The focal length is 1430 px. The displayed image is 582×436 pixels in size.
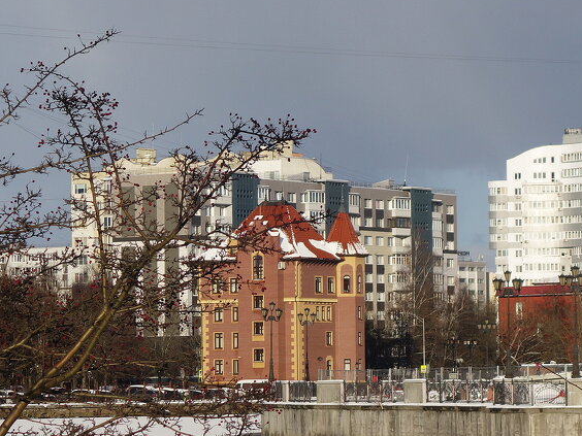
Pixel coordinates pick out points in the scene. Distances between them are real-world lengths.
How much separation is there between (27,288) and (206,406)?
4.19 ft

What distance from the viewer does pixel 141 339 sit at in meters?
7.97

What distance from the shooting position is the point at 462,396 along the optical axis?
54.1 m

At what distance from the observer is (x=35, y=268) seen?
27.2 ft

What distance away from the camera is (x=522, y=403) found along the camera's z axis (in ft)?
162

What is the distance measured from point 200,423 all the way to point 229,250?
105 cm

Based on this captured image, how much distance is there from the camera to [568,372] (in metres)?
72.6

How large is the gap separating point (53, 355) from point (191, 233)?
1.16 metres

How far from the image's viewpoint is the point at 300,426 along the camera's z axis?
58561 millimetres

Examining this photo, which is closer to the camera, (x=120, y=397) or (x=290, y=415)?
(x=120, y=397)

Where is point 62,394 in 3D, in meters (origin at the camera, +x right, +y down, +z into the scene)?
(-1.22, 0.94, 7.57)

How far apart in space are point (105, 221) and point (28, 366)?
89cm

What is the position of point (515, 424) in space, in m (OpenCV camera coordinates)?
(7.65, 7.04, 48.98)

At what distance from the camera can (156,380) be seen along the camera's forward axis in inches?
312

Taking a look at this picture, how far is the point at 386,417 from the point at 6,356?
157ft

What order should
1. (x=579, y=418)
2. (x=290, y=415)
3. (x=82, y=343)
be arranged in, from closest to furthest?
(x=82, y=343), (x=579, y=418), (x=290, y=415)

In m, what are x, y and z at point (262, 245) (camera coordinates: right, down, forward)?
(-0.15, 0.15, 7.54)

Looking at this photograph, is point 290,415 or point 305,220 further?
point 290,415

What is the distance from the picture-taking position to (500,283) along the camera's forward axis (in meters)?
68.4

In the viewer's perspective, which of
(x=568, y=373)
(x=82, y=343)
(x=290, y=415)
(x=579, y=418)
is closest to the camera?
(x=82, y=343)

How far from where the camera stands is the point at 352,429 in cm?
5620

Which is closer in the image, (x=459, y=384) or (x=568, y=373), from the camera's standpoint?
(x=459, y=384)

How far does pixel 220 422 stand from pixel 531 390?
43578 mm
